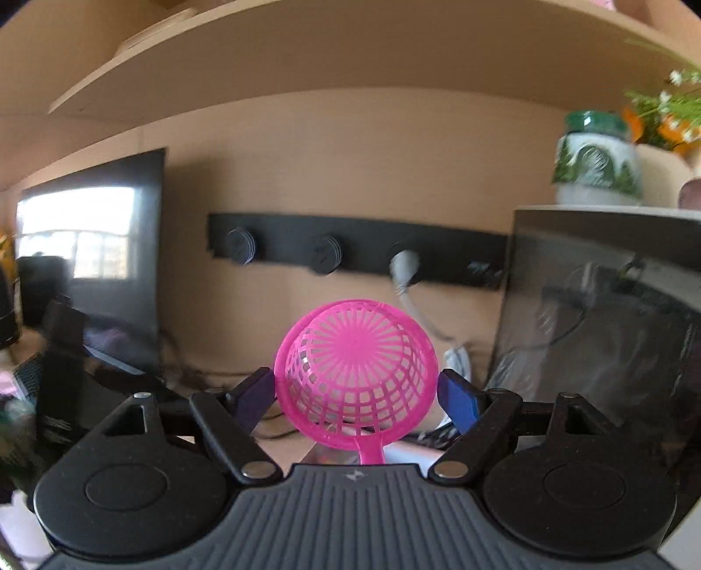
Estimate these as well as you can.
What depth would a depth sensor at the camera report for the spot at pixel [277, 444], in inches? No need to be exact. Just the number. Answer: 21
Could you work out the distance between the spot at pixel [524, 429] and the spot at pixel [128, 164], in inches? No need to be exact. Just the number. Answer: 26
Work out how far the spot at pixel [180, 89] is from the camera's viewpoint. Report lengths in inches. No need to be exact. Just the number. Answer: 15
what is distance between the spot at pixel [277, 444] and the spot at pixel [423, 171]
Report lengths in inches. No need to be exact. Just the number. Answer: 20
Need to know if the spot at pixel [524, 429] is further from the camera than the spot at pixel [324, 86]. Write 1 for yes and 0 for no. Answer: 0
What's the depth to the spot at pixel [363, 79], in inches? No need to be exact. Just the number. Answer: 15
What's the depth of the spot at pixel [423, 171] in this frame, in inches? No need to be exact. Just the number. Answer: 17
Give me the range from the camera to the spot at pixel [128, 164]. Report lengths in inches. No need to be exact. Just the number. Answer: 18
